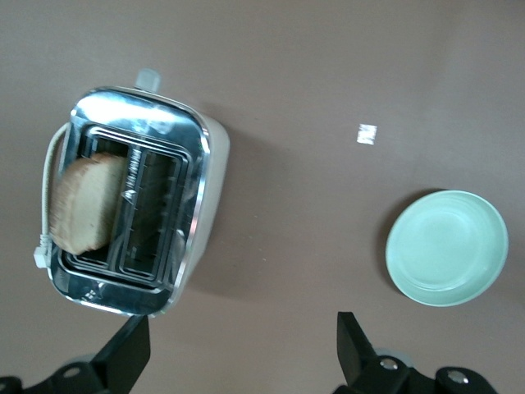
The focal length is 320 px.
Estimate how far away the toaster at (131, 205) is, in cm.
35.5
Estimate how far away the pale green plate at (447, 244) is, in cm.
51.4
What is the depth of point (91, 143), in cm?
32.6
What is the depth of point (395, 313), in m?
0.559
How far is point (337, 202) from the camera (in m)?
0.524
